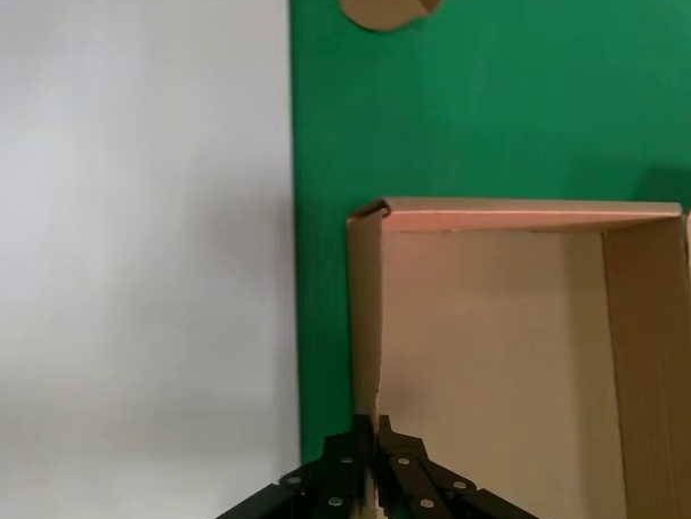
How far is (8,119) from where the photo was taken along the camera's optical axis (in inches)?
7.23

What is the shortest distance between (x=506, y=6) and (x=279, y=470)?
0.950ft

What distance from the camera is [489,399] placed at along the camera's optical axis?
0.228 m

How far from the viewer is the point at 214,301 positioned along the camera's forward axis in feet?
0.660

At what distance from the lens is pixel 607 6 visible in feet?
0.973

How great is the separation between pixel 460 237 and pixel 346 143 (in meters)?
0.076

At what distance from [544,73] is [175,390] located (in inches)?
10.78

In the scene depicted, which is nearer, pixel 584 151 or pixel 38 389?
pixel 38 389

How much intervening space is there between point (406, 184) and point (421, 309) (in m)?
0.066

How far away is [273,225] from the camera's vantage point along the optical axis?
0.213 meters

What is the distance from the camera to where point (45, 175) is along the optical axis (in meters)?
0.186

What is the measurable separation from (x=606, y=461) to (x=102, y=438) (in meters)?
0.255

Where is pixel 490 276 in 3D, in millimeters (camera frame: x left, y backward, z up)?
(-77, -235, -9)

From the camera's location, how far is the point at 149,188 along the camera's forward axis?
19.8cm

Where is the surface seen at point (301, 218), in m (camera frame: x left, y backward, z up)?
(0.021, -0.217, 0.020)

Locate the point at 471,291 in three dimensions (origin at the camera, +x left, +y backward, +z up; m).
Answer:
(-0.065, -0.231, -0.017)

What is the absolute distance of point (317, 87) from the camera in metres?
0.227

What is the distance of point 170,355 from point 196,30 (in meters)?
0.151

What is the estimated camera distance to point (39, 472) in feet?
0.572
